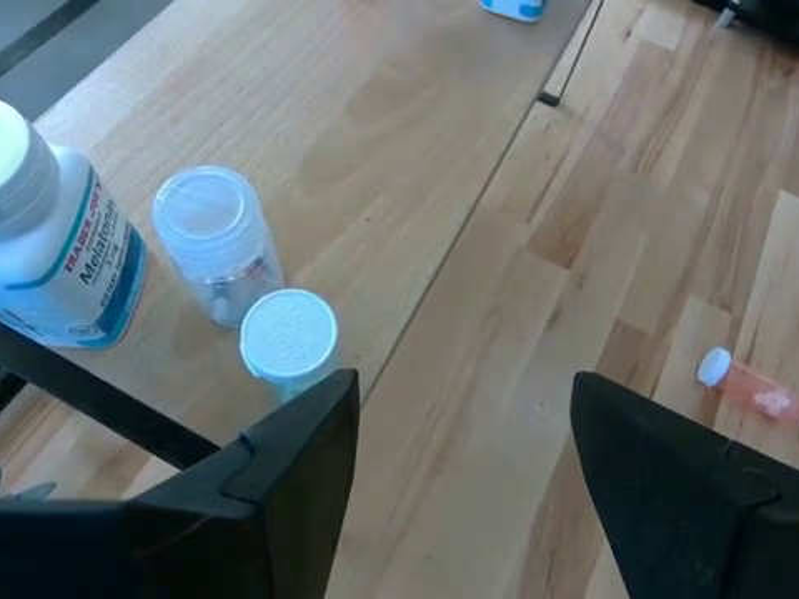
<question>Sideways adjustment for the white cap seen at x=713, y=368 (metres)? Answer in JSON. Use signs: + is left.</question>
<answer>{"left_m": -0.185}</answer>
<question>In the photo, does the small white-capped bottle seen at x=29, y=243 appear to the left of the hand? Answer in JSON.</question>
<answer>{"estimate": true}</answer>
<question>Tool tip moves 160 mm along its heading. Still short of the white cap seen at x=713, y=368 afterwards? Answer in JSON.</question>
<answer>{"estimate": true}</answer>
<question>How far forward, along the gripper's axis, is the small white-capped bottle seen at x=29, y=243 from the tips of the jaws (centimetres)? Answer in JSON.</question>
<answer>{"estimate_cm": 5.0}</answer>
